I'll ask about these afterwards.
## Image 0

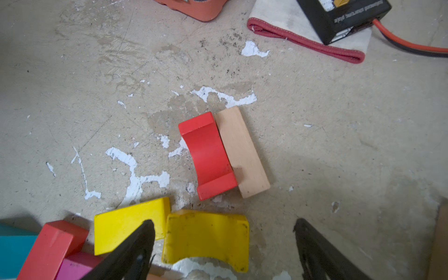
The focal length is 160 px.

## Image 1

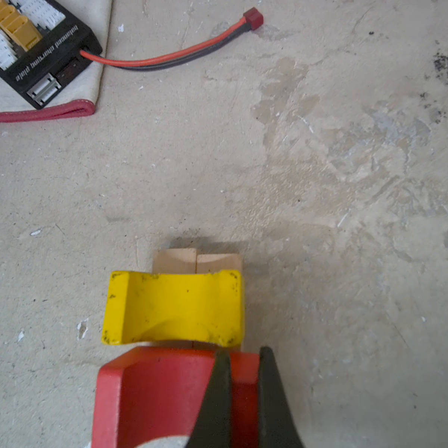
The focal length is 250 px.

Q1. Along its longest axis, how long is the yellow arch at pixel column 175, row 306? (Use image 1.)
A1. 6 centimetres

